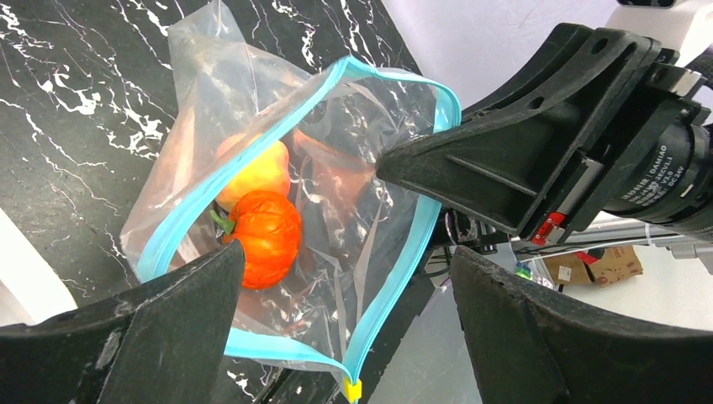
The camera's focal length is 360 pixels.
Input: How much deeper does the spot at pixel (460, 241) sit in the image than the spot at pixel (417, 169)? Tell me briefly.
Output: Just about 329 millimetres.
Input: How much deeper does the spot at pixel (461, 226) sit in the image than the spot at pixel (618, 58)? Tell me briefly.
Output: Just about 365 millimetres.
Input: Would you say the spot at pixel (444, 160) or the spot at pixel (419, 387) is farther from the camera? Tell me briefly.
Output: It would be the spot at pixel (419, 387).
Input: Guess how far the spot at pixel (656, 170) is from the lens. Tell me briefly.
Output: It's roughly 169 millimetres from the lens.
